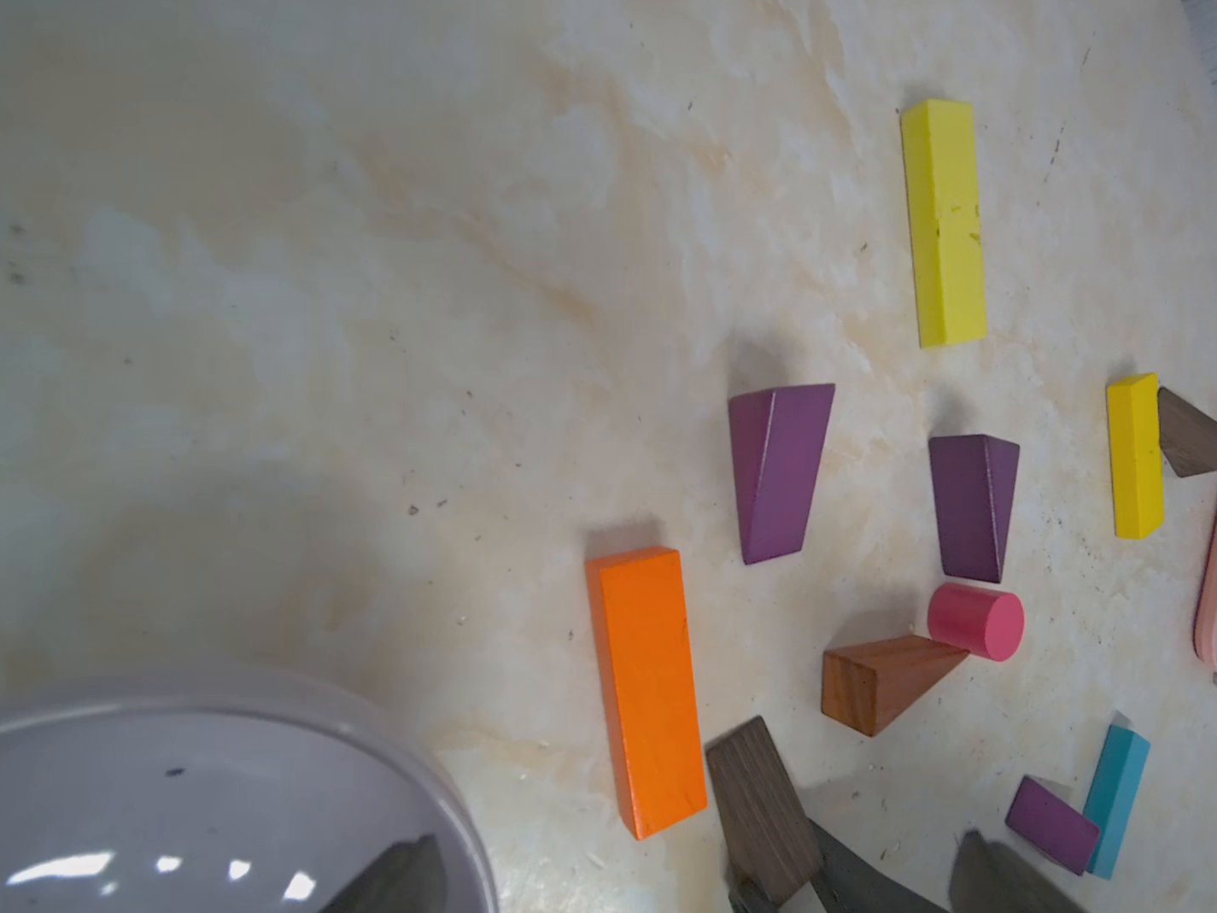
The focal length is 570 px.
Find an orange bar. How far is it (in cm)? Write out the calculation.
Position in the image: (646, 694)
Opposite edges: (631, 551), (665, 829)
Size in the image = √((665 - 631)² + (829 - 551)²) = 280 px
Physical size ≈ 9.1 cm
Depth = focal length × physical size / size in the image = 570 × 9.1 / 280 = 18.5 cm
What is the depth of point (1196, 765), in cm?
46.2
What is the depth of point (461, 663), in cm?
17.2
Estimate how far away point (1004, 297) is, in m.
0.286
